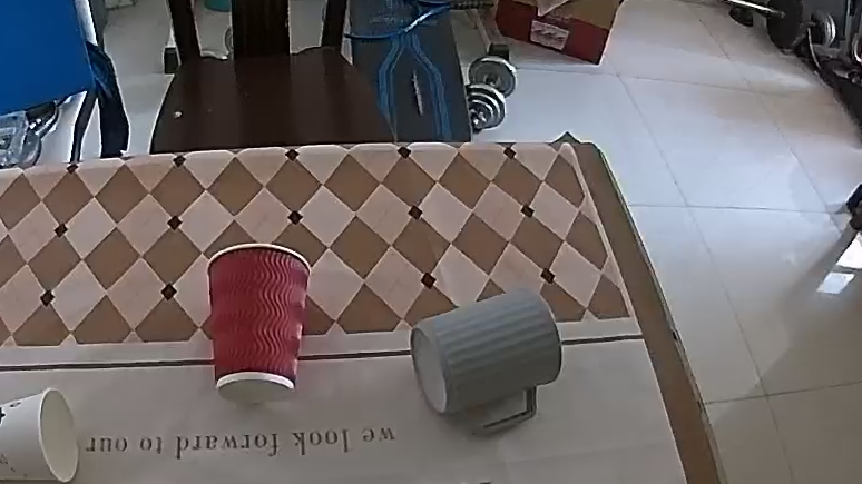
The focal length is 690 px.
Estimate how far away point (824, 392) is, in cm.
140.0
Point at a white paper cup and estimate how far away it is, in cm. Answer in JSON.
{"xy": [12, 435], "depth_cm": 47.3}
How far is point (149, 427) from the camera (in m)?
0.552
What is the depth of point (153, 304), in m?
0.621
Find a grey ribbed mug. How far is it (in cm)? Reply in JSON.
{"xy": [489, 366], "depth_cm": 51.5}
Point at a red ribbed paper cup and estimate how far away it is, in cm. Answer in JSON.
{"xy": [257, 324], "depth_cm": 53.7}
